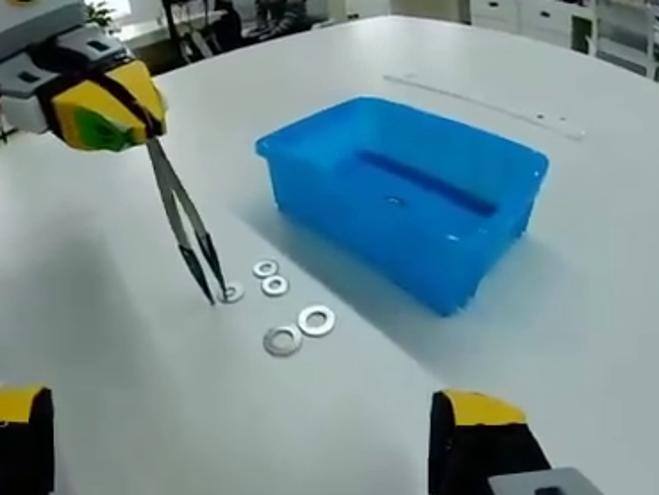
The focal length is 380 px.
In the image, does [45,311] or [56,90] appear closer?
[56,90]

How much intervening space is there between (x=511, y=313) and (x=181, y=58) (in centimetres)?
215.2

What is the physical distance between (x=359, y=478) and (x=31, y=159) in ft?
1.88

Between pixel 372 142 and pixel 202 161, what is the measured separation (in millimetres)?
163

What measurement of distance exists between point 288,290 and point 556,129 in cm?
35.7

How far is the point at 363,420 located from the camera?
0.15 m

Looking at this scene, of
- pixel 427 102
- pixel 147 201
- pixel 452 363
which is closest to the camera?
pixel 452 363

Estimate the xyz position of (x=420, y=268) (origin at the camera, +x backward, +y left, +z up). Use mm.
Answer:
(-187, -46, -11)

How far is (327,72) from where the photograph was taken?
54.2 centimetres

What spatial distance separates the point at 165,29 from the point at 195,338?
218.5 cm

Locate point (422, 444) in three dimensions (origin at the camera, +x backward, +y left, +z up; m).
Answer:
(-0.142, -0.043, -0.082)

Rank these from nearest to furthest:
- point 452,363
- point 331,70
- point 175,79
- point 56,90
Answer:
point 56,90 → point 452,363 → point 331,70 → point 175,79

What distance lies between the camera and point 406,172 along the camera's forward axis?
0.30m

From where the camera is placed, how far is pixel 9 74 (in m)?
0.13

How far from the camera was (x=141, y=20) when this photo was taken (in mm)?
3287

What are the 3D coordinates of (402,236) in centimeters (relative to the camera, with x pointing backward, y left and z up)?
(-18.5, -3.7, 0.5)

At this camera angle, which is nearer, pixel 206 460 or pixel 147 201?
pixel 206 460

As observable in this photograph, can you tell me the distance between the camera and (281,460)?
0.14 meters

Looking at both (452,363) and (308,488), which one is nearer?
(308,488)

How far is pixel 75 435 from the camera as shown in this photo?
13.7 centimetres

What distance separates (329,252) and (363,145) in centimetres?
12.4

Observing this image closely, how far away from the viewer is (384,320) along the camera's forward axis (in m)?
0.19

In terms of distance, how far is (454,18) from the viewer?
2816 millimetres
